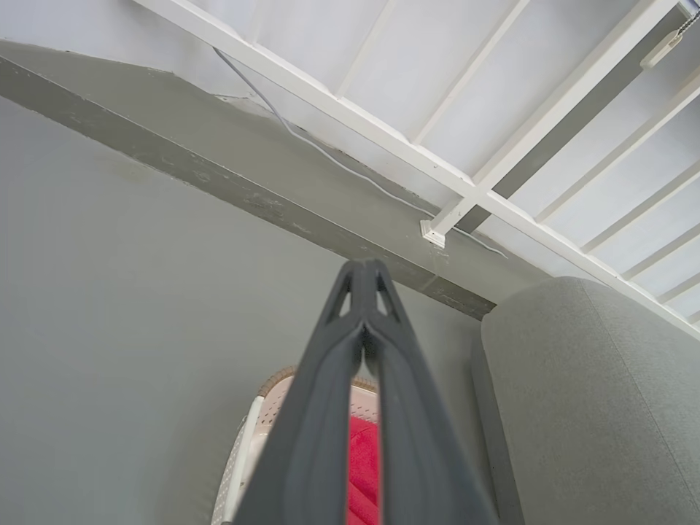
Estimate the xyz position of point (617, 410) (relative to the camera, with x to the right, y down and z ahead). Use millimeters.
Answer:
(355, 196, 466)

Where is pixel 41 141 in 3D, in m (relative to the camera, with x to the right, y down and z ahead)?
(-0.531, -0.208, 0.588)

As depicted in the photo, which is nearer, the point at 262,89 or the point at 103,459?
the point at 103,459

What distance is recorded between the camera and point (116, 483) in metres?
0.38

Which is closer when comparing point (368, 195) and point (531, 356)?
point (531, 356)

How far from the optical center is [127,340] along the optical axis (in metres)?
0.48

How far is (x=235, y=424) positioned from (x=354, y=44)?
2.803 ft

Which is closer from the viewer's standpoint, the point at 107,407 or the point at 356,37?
the point at 107,407

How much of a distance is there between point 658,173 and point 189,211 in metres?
1.17

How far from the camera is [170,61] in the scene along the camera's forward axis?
0.78 metres

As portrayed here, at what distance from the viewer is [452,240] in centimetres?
100.6

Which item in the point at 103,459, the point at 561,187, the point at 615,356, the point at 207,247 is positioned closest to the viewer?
the point at 103,459

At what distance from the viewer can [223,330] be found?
0.56 meters

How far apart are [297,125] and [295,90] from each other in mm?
292

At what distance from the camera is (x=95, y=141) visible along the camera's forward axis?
650mm

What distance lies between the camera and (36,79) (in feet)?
1.90

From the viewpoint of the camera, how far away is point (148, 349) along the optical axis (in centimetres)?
48.6

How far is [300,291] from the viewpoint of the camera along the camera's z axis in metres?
0.69

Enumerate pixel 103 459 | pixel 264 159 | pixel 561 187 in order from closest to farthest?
pixel 103 459 < pixel 264 159 < pixel 561 187

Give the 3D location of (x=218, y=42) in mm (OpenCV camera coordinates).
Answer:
(-245, -411, 644)

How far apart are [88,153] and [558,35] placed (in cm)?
105.6

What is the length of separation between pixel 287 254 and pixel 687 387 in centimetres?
68.1

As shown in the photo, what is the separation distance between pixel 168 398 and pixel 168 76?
27.33 inches
